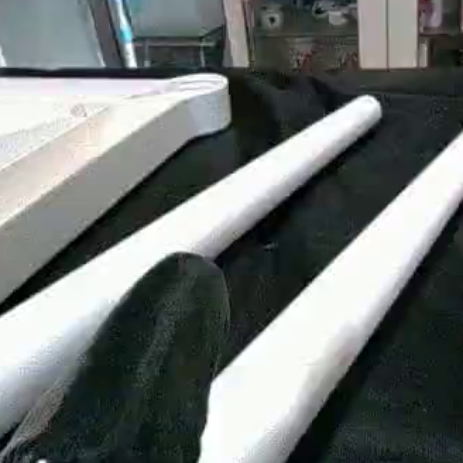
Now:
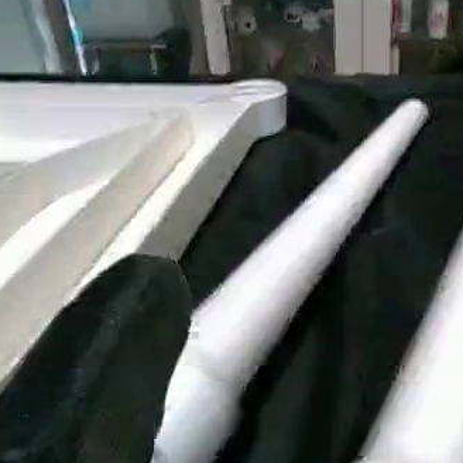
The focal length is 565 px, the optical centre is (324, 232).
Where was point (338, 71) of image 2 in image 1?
[362, 66]
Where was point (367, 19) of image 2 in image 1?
[393, 12]
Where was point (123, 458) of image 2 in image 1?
on the gripper
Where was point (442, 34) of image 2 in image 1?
out of view
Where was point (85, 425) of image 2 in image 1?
on the gripper
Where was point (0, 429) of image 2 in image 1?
on the gripper
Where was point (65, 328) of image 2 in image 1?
on the gripper
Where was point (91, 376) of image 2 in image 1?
on the gripper
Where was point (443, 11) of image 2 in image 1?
out of view
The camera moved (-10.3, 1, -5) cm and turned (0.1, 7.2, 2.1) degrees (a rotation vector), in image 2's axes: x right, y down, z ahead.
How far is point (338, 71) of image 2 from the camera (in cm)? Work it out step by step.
Match in image 1: (362, 66)
Lens distortion: small
Corrected for the turn = (362, 66) rotated by (-0.1, -7.2, -2.1) degrees = (285, 67)
Parallax in x = 285 − 338 = -53 px
Pixels from centre = 285 − 324 = -39 px
Depth = (focal length × move right − pixels from centre × move ahead) ÷ parallax = (565 × (-10.3) − (-39) × (-5)) ÷ (-53) = (-5819.5 − 195) ÷ (-53) = -6014.5 ÷ (-53) = 113.5 cm
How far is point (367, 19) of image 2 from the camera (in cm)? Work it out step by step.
Match in image 1: (393, 12)
Lens distortion: small
Corrected for the turn = (393, 12) rotated by (-0.1, -7.2, -2.1) degrees = (314, 13)
Parallax in x = 314 − 367 = -53 px
Pixels from centre = 314 − 324 = -10 px
Depth = (focal length × move right − pixels from centre × move ahead) ÷ parallax = (565 × (-10.3) − (-10) × (-5)) ÷ (-53) = (-5819.5 − 50) ÷ (-53) = -5869.5 ÷ (-53) = 110.7 cm
